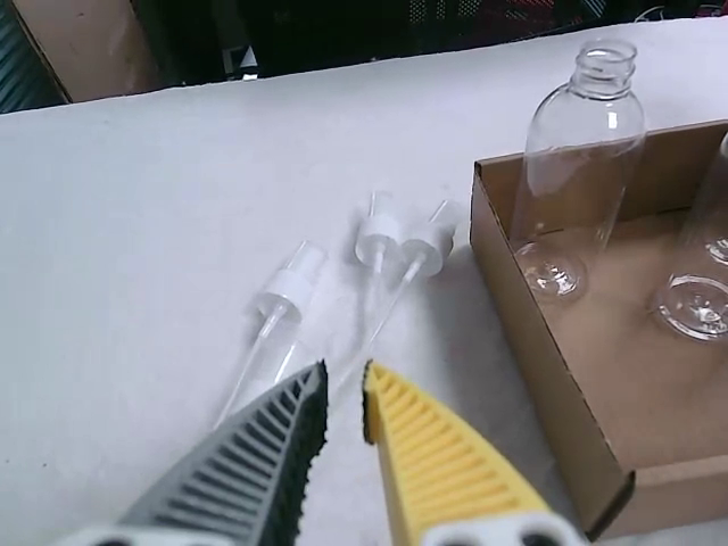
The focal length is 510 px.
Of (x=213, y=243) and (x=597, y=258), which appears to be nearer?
(x=597, y=258)

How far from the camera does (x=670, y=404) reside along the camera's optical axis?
207 mm

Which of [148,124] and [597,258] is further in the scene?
[148,124]

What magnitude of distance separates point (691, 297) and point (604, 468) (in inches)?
4.82

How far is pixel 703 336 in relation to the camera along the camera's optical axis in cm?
22.5

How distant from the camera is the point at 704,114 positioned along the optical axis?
34.6 cm

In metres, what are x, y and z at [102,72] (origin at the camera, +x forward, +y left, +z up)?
(1.325, 0.675, 0.521)

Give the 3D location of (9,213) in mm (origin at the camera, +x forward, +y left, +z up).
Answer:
(335, 232, 40)

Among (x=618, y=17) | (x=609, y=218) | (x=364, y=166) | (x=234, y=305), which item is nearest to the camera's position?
(x=609, y=218)

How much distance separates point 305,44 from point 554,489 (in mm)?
600

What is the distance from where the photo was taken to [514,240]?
250 millimetres

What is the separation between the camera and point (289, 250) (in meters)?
0.290

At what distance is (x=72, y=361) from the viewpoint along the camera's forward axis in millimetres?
248

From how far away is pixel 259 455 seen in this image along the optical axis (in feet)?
0.300

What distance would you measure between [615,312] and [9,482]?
0.890ft

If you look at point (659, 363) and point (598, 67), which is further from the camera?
point (659, 363)

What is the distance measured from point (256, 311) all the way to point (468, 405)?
0.374 ft

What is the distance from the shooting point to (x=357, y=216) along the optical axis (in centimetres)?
30.6

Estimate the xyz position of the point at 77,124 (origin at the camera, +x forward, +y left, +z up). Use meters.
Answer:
(0.411, 0.229, 0.120)

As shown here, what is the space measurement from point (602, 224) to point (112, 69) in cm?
148.3

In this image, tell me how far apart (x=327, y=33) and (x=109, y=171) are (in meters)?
0.367

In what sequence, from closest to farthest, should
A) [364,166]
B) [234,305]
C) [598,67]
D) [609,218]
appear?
1. [598,67]
2. [609,218]
3. [234,305]
4. [364,166]

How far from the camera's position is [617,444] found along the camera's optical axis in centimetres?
19.8
